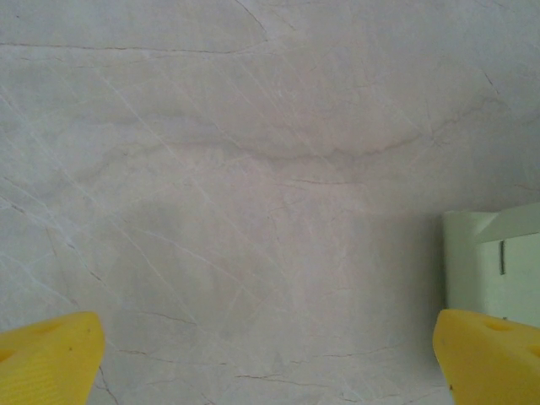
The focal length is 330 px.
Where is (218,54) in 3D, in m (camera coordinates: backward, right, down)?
(-0.160, -0.022, -0.072)

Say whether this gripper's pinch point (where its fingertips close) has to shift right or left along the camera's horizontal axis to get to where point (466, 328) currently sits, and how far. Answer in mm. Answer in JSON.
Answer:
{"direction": "right", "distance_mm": 48}

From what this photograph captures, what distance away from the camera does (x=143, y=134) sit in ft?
0.478

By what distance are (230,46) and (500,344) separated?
15.7 cm

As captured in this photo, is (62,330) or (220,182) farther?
(220,182)

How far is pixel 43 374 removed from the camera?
7.0cm

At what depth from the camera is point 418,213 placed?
194 mm

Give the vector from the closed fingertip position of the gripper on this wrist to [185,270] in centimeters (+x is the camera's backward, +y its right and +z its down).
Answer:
(-5.5, -3.7, -0.5)

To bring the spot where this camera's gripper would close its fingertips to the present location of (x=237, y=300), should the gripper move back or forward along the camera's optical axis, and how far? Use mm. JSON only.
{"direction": "forward", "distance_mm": 62}

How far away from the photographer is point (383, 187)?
0.187 meters

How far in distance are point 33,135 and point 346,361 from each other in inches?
7.04

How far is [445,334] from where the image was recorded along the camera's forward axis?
0.089 metres

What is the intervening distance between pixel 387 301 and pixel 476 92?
0.151 metres

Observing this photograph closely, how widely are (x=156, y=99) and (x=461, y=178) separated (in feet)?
0.609

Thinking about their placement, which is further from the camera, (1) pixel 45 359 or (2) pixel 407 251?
(2) pixel 407 251

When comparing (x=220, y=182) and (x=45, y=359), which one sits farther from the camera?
(x=220, y=182)

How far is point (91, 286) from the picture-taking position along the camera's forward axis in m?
0.135

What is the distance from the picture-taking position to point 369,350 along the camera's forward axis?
0.580 feet

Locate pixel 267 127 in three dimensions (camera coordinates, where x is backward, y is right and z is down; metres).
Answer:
(-0.166, 0.001, -0.038)

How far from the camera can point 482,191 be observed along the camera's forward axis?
21.3cm

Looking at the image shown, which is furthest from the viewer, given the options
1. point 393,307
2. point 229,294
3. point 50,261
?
point 393,307

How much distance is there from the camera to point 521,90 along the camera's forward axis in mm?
233

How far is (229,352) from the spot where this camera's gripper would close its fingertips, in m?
0.070

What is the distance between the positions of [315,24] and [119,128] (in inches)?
4.62

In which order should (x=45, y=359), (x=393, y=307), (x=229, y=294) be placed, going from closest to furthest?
(x=45, y=359) → (x=229, y=294) → (x=393, y=307)

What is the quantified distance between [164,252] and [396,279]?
127 mm

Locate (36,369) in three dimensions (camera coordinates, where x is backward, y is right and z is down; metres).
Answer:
(-0.068, -0.048, 0.035)
